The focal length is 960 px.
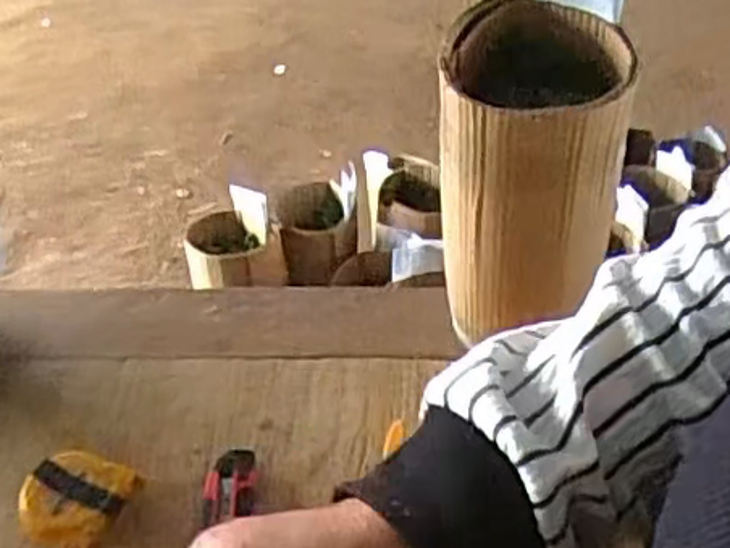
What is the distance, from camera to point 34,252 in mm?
1828

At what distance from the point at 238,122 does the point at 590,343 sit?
186.6 cm

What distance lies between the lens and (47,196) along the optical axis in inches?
76.72

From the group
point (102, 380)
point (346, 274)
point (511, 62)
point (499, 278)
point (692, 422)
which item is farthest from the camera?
point (346, 274)

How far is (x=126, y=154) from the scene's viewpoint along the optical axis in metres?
2.023

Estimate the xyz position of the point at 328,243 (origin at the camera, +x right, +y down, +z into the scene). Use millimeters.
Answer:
(-49, -43, 1315)

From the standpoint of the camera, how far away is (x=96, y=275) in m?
1.759

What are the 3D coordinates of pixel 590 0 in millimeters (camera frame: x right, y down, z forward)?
(154, -186, 644)

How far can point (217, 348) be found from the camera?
35.51 inches

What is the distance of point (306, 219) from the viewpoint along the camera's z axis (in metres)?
1.339

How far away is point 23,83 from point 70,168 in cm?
24.9

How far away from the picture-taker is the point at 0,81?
6.803 ft

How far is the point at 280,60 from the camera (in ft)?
7.303

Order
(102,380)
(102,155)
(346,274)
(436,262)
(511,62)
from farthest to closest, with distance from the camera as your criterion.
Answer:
(102,155) > (346,274) > (436,262) > (102,380) > (511,62)

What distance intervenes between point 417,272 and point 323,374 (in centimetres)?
31.7

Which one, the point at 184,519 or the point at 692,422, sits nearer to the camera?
the point at 692,422

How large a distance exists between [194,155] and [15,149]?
36.0 cm

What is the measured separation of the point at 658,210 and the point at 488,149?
2.416 ft

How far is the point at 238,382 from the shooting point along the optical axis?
2.883 feet

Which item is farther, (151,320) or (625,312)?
(151,320)

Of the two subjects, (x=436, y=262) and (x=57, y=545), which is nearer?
(x=57, y=545)

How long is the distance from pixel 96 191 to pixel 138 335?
112.6 cm

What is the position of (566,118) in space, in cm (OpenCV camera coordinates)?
(12.7, -9.8, 60.0)
